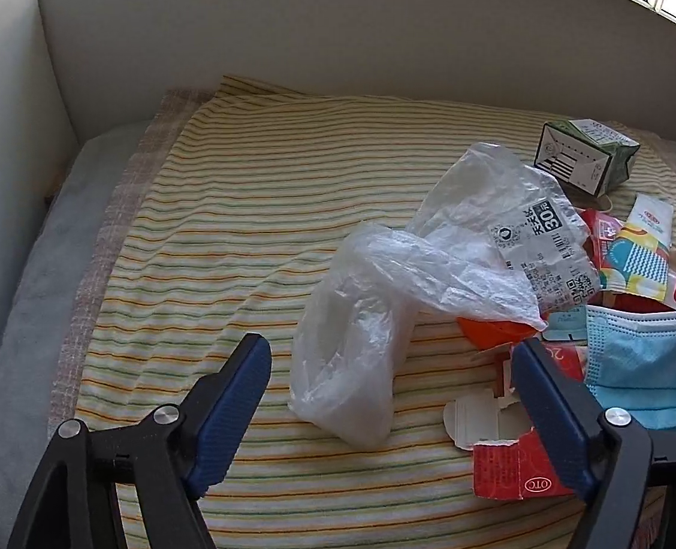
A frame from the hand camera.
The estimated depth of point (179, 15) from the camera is 0.27m.
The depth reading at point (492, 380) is 0.17m.
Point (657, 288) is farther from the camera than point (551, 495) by 0.03m.
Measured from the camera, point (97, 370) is 0.17m away.
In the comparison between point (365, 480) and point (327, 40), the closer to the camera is point (365, 480).
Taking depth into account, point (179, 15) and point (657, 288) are 0.44m apart.
